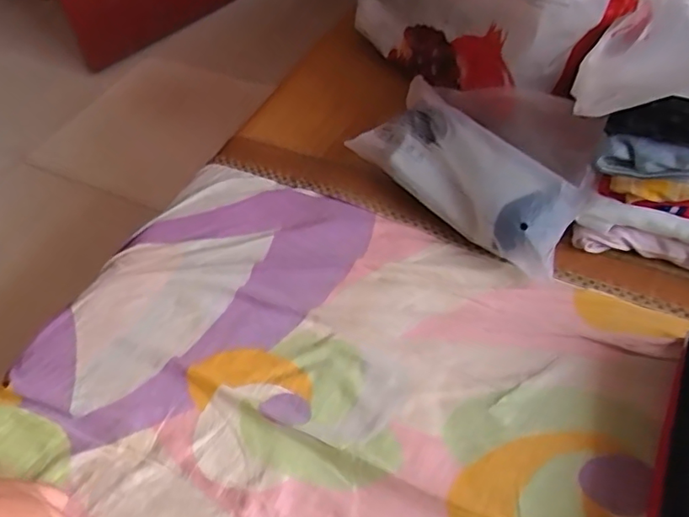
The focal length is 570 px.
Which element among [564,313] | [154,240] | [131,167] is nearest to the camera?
[564,313]

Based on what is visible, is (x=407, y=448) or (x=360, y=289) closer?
(x=407, y=448)

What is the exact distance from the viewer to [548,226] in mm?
566

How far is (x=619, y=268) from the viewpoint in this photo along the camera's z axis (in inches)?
23.89

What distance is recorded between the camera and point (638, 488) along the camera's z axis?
17.97 inches

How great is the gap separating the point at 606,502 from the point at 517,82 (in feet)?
1.465

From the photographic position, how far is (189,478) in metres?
0.484

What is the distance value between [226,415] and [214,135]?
5.774 feet

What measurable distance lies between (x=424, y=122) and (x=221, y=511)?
445 millimetres

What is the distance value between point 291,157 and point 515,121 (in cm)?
26.9

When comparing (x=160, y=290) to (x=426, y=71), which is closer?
(x=160, y=290)

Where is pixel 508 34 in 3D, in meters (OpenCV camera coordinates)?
(0.181, -0.248, 0.635)

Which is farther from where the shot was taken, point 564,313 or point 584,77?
point 564,313

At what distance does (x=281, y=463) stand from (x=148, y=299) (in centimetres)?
22.4

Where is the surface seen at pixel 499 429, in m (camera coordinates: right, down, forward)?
(0.134, 0.148, 0.497)

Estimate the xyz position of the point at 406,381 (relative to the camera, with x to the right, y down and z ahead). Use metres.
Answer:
(0.057, 0.113, 0.530)

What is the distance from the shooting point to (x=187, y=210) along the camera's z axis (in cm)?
67.7

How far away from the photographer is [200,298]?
592 mm

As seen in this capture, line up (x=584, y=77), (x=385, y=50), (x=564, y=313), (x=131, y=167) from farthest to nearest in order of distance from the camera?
(x=131, y=167) > (x=385, y=50) > (x=564, y=313) > (x=584, y=77)

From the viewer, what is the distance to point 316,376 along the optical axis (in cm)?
53.7

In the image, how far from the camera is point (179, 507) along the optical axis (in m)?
0.468

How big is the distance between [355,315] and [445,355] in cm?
9.5

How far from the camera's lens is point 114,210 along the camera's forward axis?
5.601 ft
